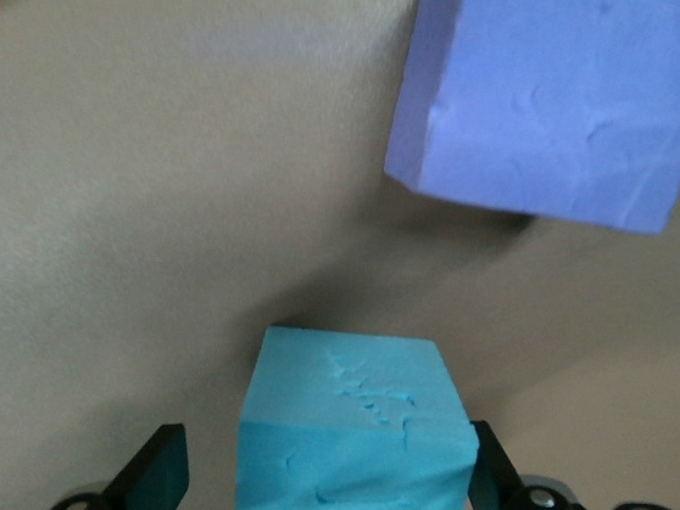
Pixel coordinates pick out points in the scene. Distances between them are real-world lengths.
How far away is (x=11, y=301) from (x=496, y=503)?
16.8cm

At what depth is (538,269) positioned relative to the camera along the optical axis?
0.552ft

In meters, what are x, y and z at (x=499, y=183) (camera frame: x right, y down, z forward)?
(0.035, -0.016, 0.103)

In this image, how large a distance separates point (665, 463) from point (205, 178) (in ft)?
0.709

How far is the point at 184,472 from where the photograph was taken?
0.488 feet

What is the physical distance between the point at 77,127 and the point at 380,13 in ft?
0.337

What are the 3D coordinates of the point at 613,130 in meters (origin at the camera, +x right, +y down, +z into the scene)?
(0.060, -0.027, 0.100)

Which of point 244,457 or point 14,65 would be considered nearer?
point 244,457

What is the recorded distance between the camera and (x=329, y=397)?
0.130m

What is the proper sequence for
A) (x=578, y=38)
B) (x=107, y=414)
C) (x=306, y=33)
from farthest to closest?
(x=107, y=414), (x=306, y=33), (x=578, y=38)

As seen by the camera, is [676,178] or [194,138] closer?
[676,178]

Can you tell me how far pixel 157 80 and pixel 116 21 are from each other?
0.80 inches

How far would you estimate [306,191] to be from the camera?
0.523 ft

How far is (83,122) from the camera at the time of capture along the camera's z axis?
0.501ft

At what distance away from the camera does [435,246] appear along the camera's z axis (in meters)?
0.165

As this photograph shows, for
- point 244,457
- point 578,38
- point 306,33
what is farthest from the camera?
point 306,33

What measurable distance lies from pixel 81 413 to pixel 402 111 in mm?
159

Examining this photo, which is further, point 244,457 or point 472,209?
point 472,209

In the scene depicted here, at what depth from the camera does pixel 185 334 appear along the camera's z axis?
0.563 ft

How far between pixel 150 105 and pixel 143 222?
3.8 cm

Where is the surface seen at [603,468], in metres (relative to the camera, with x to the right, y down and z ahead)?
(0.110, 0.089, 0.191)

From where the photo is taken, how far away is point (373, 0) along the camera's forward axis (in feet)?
0.476

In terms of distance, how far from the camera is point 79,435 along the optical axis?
0.181 meters
